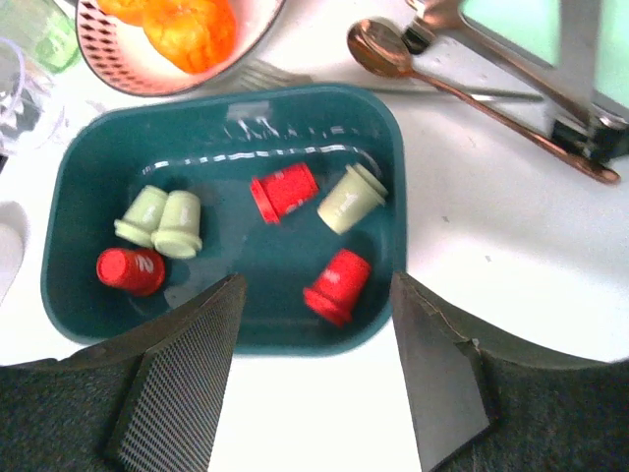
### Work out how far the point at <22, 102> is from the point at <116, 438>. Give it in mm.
Best guess: 306 millimeters.

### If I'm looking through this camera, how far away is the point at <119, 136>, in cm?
29.0 centimeters, roughly.

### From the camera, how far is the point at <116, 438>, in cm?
6.3 centimeters from the camera.

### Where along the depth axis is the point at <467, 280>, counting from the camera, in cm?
Estimated at 25.4 centimeters.

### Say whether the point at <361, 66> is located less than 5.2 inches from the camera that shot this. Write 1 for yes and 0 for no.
0

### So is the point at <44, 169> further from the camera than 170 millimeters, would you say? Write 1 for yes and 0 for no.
1

